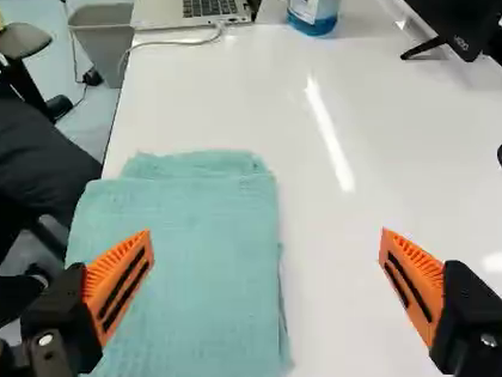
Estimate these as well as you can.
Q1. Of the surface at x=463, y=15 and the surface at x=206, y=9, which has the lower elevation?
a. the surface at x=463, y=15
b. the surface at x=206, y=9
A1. b

